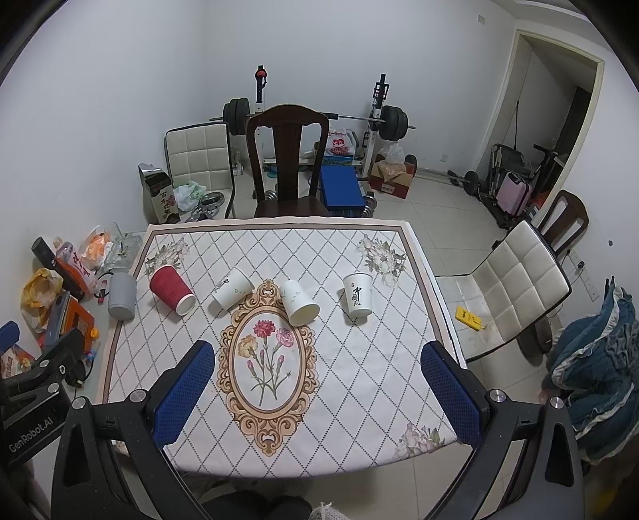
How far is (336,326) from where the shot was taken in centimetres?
56.8

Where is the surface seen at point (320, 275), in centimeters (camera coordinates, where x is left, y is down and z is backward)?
(-0.8, 0.9, -65.4)

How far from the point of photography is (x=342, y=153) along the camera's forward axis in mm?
1966

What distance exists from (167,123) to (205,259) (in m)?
1.138

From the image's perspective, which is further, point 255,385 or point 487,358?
point 487,358

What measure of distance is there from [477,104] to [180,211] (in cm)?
302.8

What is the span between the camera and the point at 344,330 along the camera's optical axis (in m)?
0.563

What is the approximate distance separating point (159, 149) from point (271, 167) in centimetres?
134.0

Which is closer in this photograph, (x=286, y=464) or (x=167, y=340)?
(x=286, y=464)

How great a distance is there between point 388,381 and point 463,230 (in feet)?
6.879

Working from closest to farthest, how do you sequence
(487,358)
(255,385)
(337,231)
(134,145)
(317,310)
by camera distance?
(255,385)
(317,310)
(337,231)
(134,145)
(487,358)

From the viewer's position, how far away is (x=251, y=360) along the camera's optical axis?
1.637ft

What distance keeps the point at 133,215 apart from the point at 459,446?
6.849 feet

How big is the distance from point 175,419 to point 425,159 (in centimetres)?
302.1

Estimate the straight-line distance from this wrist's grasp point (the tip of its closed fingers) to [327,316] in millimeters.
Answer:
459

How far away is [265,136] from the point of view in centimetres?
204.6

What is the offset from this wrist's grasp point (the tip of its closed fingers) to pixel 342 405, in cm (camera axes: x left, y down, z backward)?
(-5.1, 23.7, -32.6)

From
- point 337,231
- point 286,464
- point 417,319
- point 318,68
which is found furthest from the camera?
point 318,68

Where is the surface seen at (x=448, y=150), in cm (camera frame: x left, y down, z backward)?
(-153.7, -142.4, -233.4)

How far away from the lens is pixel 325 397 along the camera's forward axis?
464mm

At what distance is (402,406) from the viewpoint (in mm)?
456

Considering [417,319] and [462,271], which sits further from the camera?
[462,271]

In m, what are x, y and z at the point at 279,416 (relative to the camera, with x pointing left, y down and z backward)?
(0.076, 0.289, -0.429)

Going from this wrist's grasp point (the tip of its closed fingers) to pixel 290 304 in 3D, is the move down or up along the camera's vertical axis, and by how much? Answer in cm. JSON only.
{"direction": "down", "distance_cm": 3.3}

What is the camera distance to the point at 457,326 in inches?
36.51

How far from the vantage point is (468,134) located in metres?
2.142

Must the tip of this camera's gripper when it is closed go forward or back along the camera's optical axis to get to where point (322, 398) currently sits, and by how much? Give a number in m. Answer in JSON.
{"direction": "forward", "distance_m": 0.332}
